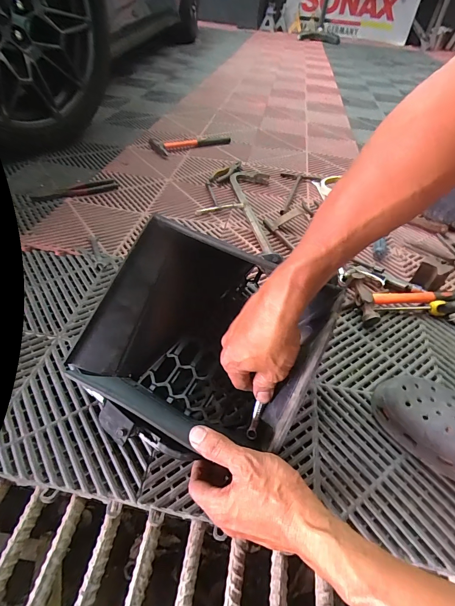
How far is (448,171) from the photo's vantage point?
0.250 metres

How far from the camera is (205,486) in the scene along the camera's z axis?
1.100 feet

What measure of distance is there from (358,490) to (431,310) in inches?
14.81

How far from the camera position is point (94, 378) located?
0.368 m

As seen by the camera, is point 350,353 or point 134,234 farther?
point 134,234

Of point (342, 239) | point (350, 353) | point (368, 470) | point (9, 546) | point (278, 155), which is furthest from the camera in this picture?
point (278, 155)

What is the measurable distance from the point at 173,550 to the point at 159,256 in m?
0.395

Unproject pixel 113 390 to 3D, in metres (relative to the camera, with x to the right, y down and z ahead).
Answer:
(-0.124, 0.095, 0.363)

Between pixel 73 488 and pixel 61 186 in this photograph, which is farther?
pixel 61 186

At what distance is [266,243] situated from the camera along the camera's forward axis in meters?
0.726

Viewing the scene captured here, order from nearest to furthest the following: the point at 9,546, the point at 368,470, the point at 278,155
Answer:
the point at 9,546, the point at 368,470, the point at 278,155

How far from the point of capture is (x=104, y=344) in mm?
388

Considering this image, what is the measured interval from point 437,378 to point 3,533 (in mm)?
658

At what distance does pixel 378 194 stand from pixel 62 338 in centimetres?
49.0

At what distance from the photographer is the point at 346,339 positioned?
22.34 inches

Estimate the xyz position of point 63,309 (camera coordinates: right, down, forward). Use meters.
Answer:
(-0.286, 0.011, 0.584)

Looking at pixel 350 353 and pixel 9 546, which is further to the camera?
pixel 350 353

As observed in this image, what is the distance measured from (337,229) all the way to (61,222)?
2.321ft

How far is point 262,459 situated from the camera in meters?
0.305

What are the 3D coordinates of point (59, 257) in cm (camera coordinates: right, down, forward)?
(-34.3, -9.2, 68.5)

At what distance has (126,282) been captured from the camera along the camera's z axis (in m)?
0.409

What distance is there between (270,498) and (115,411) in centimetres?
18.8

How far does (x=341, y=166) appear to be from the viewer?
1168 mm
